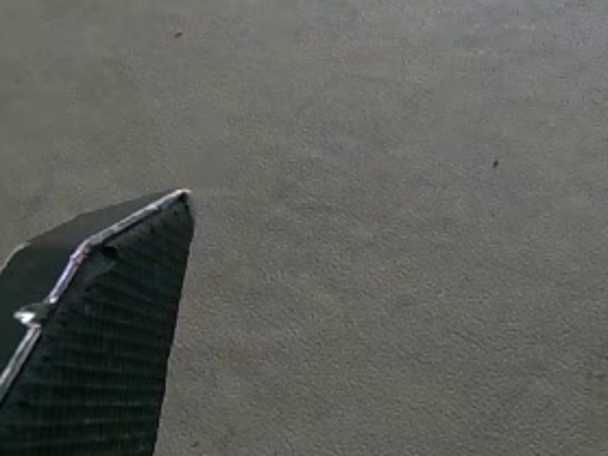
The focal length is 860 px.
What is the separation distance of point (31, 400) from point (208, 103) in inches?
3.46

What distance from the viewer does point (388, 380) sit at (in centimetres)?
11.4

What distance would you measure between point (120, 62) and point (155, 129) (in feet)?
0.07

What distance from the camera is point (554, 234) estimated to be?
0.415ft

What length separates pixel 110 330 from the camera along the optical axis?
0.08 meters

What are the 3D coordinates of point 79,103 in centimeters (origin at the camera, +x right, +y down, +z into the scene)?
(-3.8, -2.2, 15.4)

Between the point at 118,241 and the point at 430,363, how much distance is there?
0.158 feet

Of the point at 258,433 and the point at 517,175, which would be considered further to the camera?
the point at 517,175

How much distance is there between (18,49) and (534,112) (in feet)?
0.31

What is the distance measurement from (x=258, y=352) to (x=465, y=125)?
0.05 meters

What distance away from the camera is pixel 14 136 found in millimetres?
152

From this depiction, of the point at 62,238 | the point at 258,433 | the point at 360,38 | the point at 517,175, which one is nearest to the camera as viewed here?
the point at 62,238

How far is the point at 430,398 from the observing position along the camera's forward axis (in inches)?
4.40

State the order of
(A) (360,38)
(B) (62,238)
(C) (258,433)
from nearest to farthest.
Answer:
(B) (62,238)
(C) (258,433)
(A) (360,38)

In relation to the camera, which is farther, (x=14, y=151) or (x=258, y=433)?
(x=14, y=151)

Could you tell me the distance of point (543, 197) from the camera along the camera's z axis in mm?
131

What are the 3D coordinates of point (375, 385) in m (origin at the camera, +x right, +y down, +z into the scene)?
(0.009, 0.020, 0.114)

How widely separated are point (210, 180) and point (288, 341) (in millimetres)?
33

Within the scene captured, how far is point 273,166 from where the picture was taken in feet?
0.46

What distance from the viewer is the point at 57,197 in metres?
0.14

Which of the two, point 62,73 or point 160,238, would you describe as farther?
point 62,73

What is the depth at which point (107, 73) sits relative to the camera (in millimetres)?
159

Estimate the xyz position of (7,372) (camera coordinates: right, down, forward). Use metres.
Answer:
(-0.021, 0.010, 0.068)
